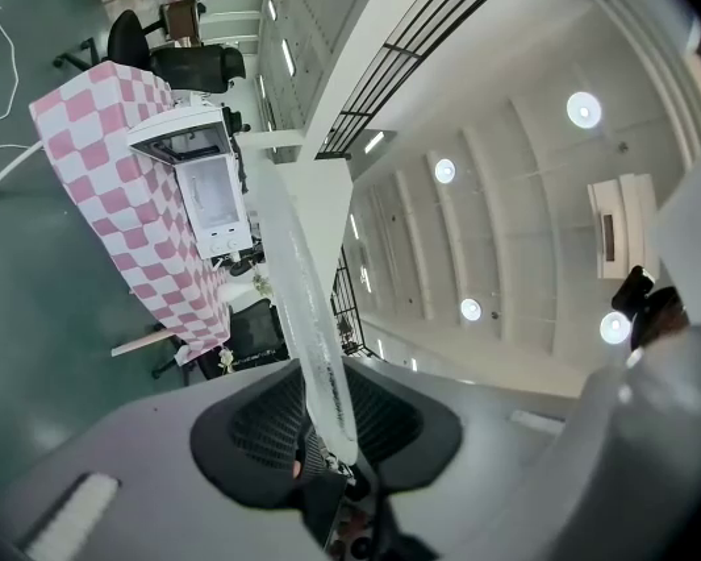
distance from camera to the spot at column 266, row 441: 0.07 m.
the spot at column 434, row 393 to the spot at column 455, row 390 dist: 0.01 m.
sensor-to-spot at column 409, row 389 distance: 0.08 m.
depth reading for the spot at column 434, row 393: 0.07 m.
